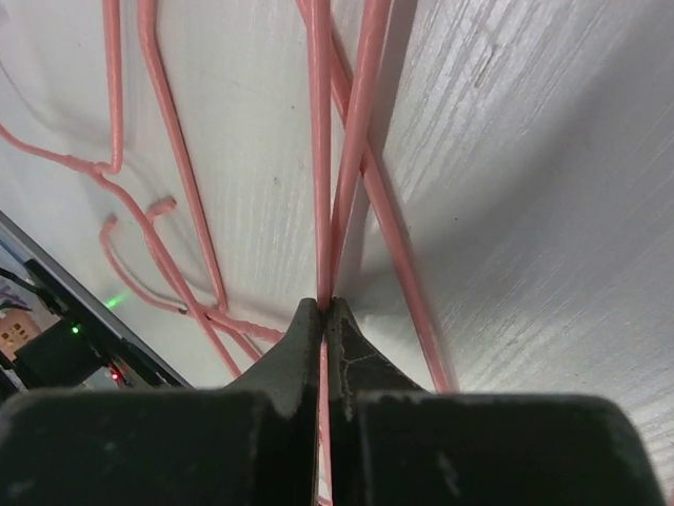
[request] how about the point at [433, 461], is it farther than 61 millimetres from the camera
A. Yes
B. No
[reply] B
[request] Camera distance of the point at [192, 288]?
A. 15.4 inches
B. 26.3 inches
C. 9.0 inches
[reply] C
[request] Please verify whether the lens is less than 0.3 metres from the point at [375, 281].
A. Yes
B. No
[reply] A
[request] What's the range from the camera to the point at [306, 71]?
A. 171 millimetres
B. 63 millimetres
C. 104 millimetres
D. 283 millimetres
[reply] C
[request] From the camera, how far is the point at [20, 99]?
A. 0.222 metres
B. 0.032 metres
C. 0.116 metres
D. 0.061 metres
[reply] A
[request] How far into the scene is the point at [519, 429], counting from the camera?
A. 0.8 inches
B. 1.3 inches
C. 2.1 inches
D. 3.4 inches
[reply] B
